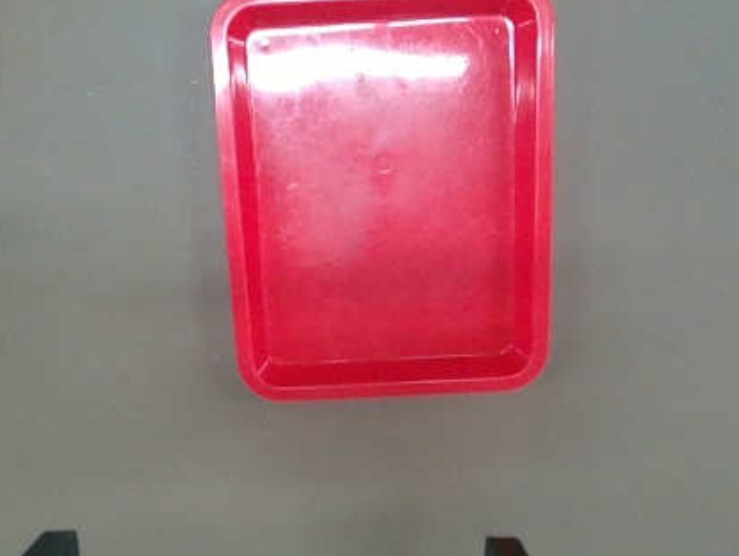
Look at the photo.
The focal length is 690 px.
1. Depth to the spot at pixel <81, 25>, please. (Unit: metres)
0.551
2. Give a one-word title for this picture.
Tray
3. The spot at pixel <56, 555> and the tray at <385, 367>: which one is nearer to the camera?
spot at pixel <56, 555>
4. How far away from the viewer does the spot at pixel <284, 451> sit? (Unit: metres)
0.629
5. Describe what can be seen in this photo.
A shallow, rectangular red tray with rounded corners lies empty on a plain grey surface. Bright light reflects off its glossy, lightly scratched base. Two dark gripper tips show at the bottom edge of the photo.
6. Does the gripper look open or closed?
The gripper looks open, with its two tips well apart.
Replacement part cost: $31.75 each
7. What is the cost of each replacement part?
$31.75 each
